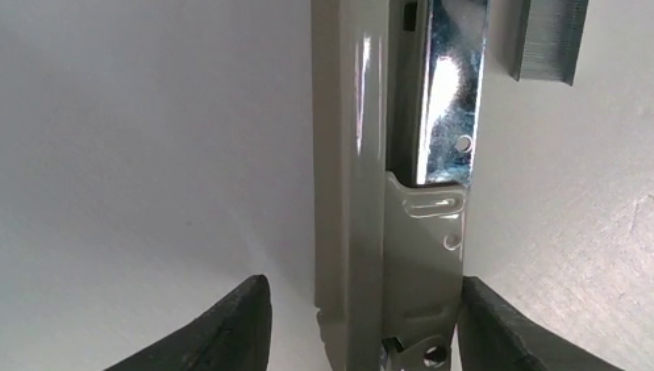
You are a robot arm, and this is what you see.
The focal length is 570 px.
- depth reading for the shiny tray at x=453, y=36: 4.2 in
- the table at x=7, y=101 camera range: 6.0 in
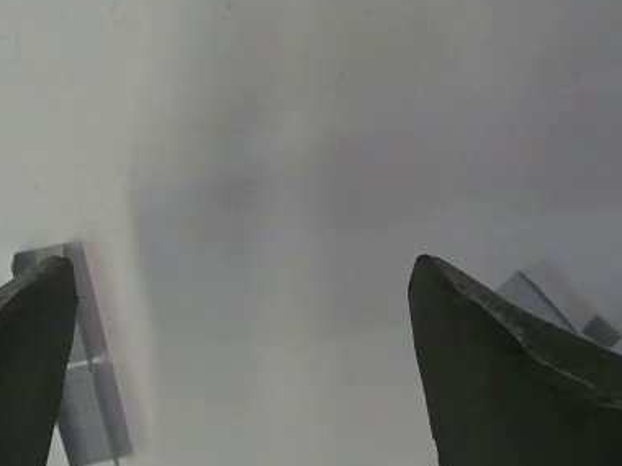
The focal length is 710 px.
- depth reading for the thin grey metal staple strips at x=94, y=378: 7.5 in
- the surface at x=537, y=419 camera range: 3.5 in
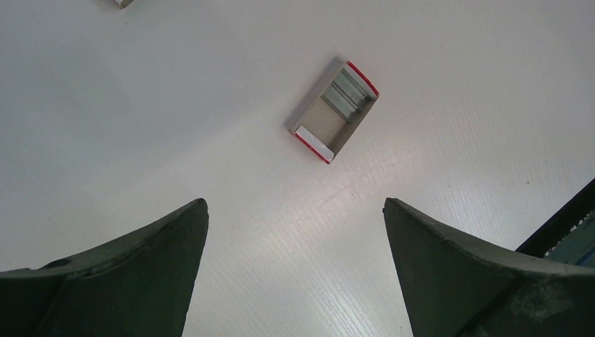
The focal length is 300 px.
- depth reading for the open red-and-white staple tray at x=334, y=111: 9.1 in
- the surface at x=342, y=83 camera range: 8.9 in
